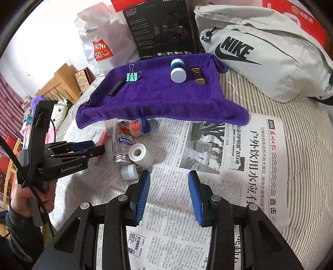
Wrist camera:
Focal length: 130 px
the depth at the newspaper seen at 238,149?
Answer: about 0.174 m
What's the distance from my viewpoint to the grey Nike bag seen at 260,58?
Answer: about 0.166 m
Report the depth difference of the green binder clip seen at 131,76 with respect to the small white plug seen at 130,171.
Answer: about 0.153 m
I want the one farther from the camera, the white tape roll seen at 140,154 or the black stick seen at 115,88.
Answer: the black stick
